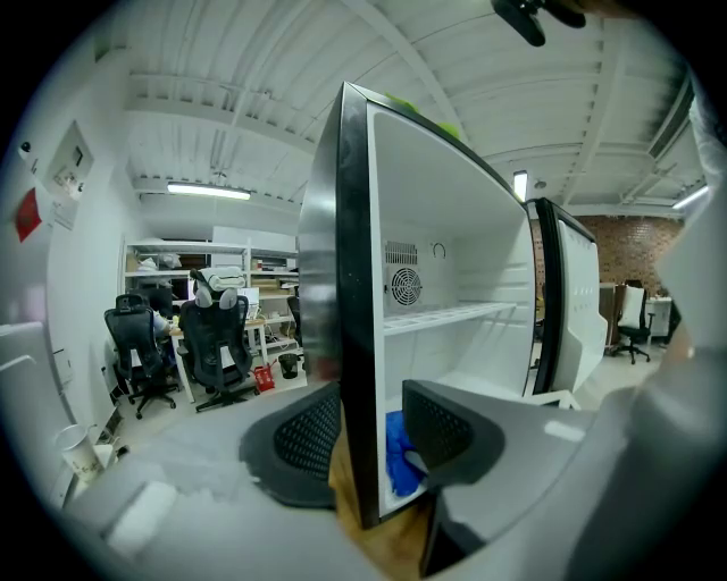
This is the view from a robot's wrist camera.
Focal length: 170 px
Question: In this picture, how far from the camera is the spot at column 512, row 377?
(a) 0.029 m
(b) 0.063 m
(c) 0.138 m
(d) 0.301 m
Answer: (d)

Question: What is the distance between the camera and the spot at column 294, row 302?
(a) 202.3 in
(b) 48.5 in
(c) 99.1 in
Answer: (c)

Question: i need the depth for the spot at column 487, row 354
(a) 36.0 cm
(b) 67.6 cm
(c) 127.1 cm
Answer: (a)

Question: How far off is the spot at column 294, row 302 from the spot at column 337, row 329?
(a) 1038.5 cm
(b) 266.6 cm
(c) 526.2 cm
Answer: (b)

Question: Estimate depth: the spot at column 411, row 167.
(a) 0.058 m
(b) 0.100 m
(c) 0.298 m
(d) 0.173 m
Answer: (d)

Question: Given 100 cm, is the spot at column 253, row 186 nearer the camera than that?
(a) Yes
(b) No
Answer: (b)

